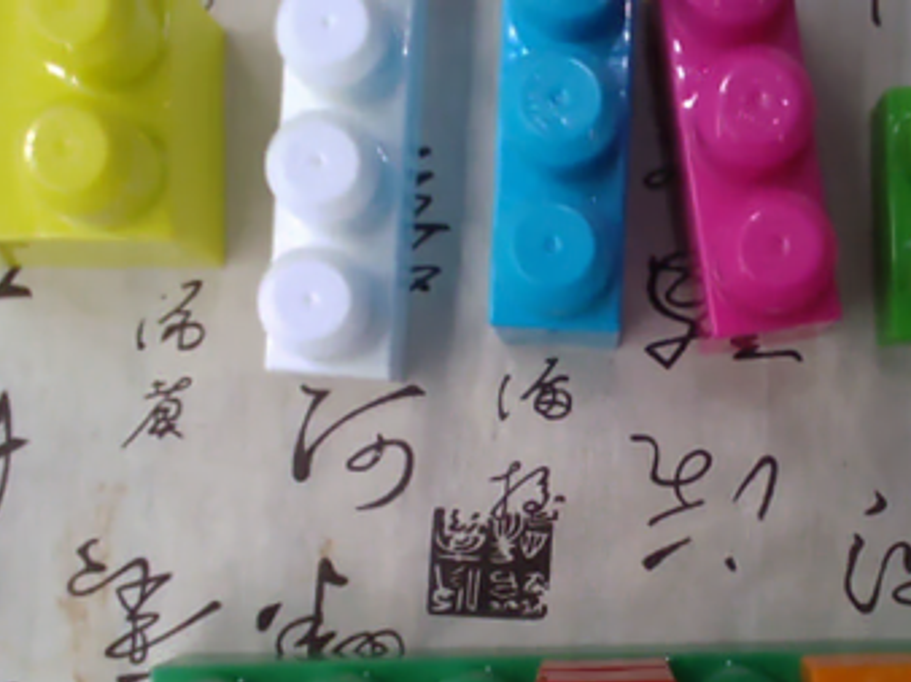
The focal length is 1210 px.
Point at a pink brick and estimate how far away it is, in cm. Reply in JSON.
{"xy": [764, 238], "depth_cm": 26.3}
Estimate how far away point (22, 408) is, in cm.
31.4
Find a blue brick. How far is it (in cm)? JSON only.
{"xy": [564, 305], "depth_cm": 27.0}
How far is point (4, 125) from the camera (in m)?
0.273
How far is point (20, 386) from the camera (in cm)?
31.4
